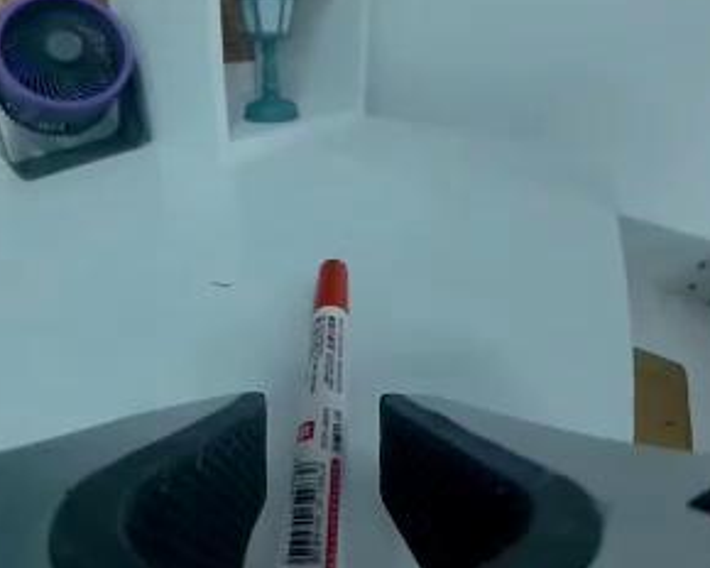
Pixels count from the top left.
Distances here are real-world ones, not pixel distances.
The spot at (40, 383) and the spot at (79, 414) are 2.9 cm apart.
The scene depth at the spot at (143, 157) is 35.1 cm.
The distance from the camera to the spot at (40, 383) is 12.7 cm.
distance from the spot at (490, 72) to the spot at (422, 189) is roughly 39.5 cm
The estimated depth of the spot at (79, 414) from the camera is 12.0 cm.
The nearer to the camera, of the spot at (353, 155) and the spot at (307, 59), is the spot at (353, 155).
The distance from the camera to the spot at (422, 189) is 31.3 cm.
The spot at (490, 72) lies at roughly 54.3 cm from the camera.
